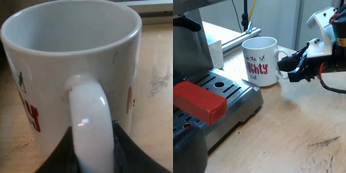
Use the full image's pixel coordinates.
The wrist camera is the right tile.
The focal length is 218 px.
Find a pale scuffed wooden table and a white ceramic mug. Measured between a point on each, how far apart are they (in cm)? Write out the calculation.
Pale scuffed wooden table: at (304, 137), depth ≈ 41.1 cm
White ceramic mug: at (259, 63), depth ≈ 47.4 cm
Difference in the image plane ≈ 17.3 cm
Depth difference = 47.4 − 41.1 = 6.3 cm
Total distance = √(difference in the image plane² + depth difference²) = √(17.3² + 6.3²) = 18.4 cm
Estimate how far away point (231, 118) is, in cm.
37.9
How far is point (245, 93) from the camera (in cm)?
41.2
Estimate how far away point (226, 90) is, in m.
0.418
